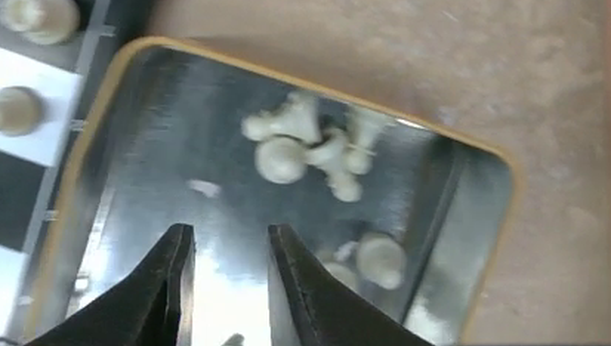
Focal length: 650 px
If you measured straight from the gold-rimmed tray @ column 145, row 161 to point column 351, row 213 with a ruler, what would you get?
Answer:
Approximately 73mm
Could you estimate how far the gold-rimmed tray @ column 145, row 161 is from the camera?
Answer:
Approximately 217mm
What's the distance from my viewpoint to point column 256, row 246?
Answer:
Approximately 226mm
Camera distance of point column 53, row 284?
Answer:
Approximately 204mm
